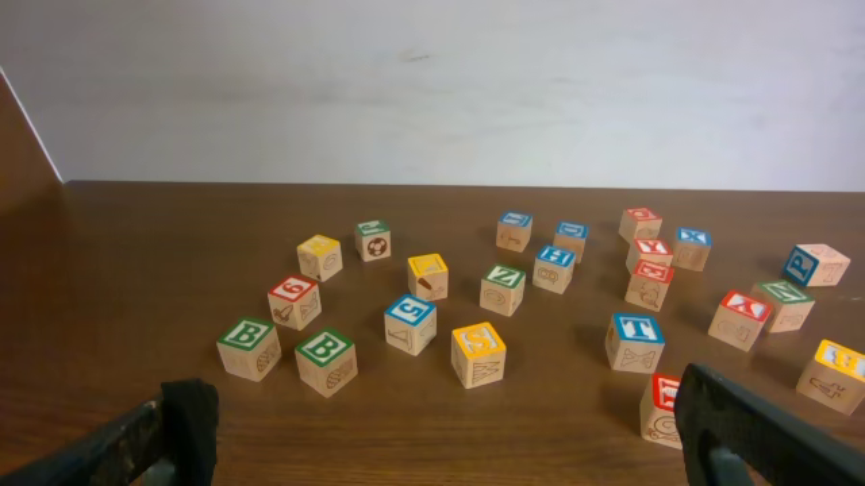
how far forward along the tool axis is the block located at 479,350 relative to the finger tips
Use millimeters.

168

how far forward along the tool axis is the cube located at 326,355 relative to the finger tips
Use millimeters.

163

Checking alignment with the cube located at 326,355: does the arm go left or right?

left

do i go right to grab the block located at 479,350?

Yes.

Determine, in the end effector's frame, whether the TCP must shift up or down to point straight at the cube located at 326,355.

down

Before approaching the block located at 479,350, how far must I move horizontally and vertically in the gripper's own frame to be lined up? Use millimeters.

right: 32, down: 127

